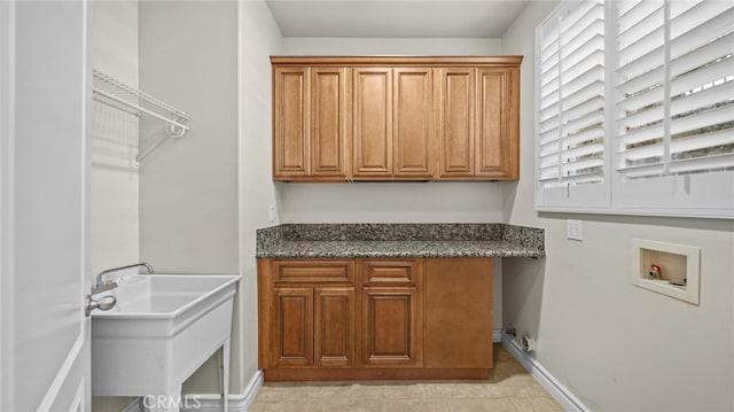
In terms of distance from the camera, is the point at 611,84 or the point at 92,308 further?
the point at 611,84

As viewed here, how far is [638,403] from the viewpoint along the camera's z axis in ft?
5.48

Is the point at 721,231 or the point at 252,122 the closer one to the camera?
the point at 721,231

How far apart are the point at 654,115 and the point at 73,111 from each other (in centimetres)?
191

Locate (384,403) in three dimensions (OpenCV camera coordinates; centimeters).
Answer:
(11, 121, 236)

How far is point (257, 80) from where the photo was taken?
255 centimetres

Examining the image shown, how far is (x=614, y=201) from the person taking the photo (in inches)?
70.1

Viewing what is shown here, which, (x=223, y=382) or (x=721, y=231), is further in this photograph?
(x=223, y=382)

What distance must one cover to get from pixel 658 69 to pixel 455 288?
1.61 meters

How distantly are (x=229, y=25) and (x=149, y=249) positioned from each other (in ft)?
4.41

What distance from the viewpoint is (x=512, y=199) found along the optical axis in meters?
3.08

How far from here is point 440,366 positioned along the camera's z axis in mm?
2574

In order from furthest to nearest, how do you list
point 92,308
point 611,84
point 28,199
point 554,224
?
point 554,224
point 611,84
point 92,308
point 28,199

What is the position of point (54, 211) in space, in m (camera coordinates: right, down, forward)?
(-0.59, 0.01, 0.73)

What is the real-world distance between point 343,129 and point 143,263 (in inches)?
63.2

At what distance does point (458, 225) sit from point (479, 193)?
1.10 ft

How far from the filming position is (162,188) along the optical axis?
7.20ft

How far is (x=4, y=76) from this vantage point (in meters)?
0.53

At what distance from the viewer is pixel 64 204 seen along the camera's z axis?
0.79 meters

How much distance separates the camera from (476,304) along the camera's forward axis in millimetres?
2564

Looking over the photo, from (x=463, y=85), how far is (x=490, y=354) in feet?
6.39

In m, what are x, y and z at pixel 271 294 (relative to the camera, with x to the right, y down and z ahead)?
(-0.64, 0.59, 2.57)

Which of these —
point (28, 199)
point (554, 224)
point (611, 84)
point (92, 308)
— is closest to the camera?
point (28, 199)
